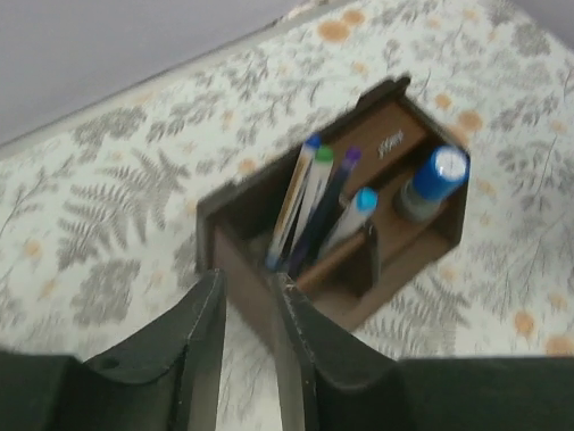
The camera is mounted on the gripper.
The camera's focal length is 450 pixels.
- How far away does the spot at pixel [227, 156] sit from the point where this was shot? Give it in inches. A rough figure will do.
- About 19 inches
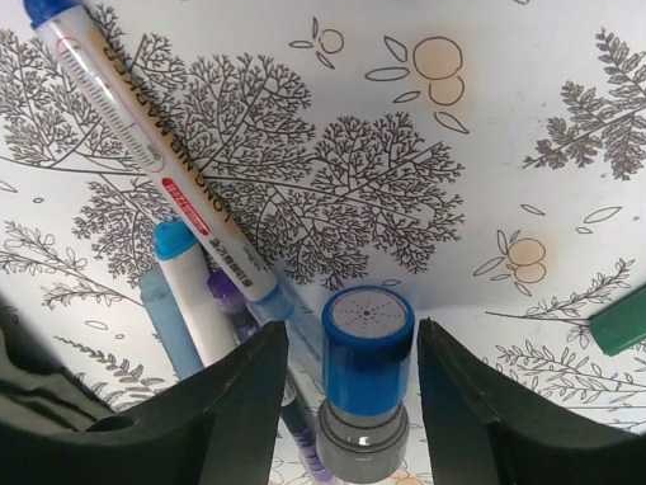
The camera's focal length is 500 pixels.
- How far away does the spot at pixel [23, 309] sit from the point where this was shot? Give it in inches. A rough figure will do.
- About 8 inches
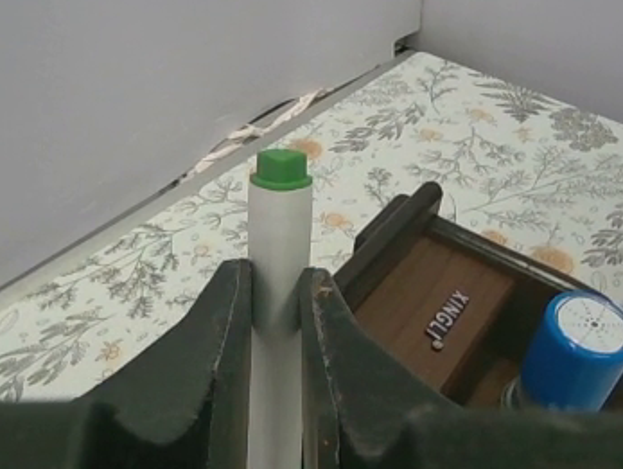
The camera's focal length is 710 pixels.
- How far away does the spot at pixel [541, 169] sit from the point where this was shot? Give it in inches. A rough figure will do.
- About 21 inches
